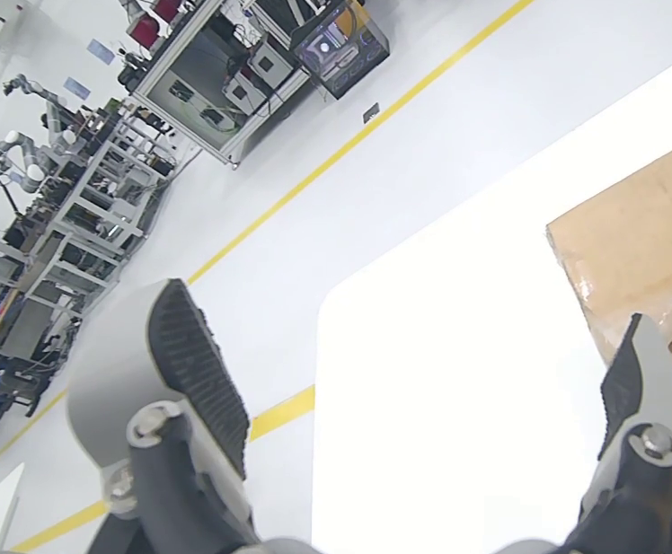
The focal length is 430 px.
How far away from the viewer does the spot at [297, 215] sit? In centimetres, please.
~247 cm.
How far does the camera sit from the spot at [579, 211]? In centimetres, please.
~27 cm.
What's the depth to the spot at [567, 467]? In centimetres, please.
~33 cm.
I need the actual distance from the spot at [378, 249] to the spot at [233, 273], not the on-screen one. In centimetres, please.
~123 cm.
